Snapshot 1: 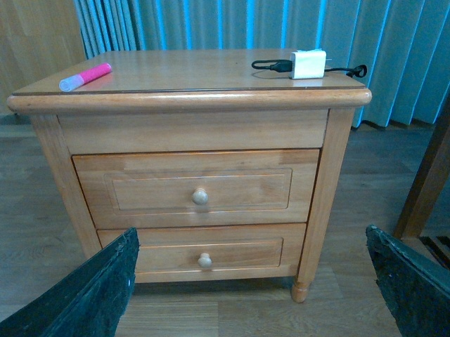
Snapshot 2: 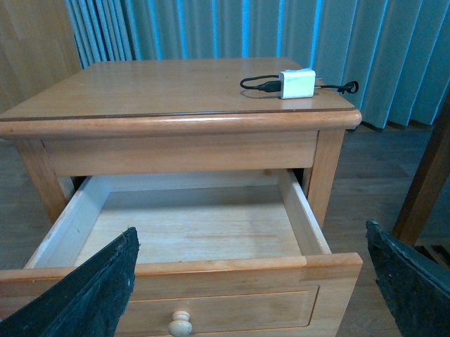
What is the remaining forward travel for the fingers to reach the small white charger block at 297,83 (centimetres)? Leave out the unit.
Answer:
33.7
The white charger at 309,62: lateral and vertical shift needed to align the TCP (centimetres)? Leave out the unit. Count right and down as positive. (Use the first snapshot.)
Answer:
+11.3, -0.4
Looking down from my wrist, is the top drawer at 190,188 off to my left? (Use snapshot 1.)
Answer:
yes
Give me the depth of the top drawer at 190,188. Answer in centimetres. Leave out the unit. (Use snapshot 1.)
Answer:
45.0
